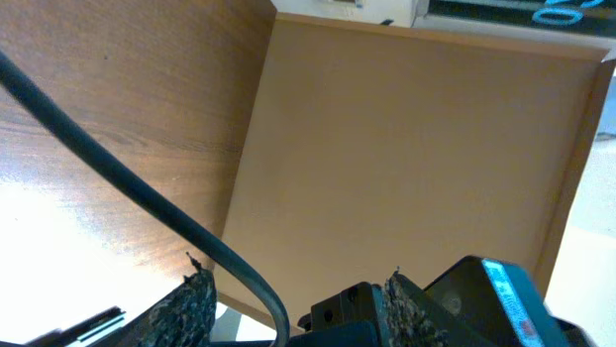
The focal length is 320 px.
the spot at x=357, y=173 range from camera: 831 millimetres
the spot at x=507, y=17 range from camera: 734 millimetres
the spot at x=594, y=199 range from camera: 1746 millimetres
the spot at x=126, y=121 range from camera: 514 millimetres
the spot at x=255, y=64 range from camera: 861 millimetres
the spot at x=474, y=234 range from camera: 753 millimetres
